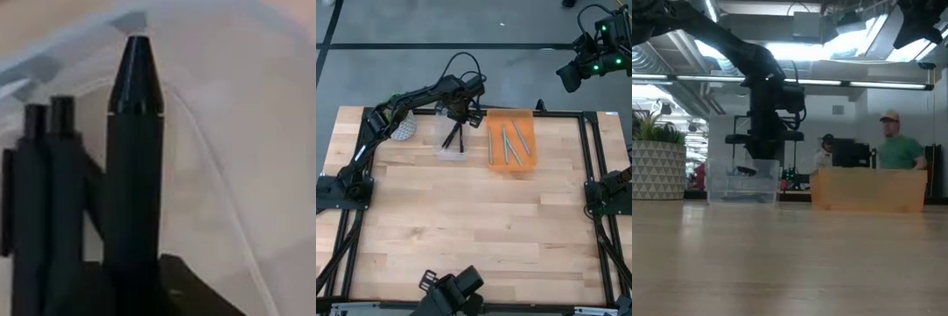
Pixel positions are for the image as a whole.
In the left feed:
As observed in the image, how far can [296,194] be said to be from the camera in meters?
0.17

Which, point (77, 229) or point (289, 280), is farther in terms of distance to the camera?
point (289, 280)

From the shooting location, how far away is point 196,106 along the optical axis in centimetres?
16.4

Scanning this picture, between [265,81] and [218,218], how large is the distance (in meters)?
0.04

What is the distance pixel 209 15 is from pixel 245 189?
4.8 centimetres

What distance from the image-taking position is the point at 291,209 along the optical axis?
0.568 ft

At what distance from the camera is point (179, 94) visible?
16.3 centimetres

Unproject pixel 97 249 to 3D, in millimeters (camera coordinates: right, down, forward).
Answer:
(-17, 25, 161)

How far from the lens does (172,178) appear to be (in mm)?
166

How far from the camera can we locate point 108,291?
0.287 feet

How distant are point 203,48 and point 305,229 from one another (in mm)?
59

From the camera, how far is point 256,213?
0.17 m

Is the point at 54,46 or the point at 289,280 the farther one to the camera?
the point at 289,280

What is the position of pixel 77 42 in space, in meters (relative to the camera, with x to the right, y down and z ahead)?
(-0.022, -0.030, 0.156)

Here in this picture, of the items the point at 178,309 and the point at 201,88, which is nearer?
the point at 178,309

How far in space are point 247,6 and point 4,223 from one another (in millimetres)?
86

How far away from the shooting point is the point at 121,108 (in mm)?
104

